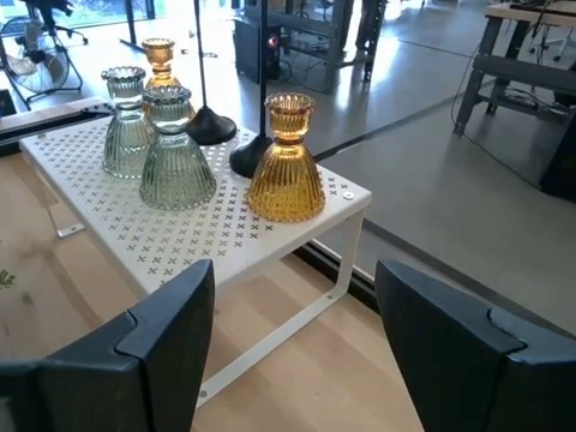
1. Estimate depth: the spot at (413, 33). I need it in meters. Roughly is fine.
4.5 m
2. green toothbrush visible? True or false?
False
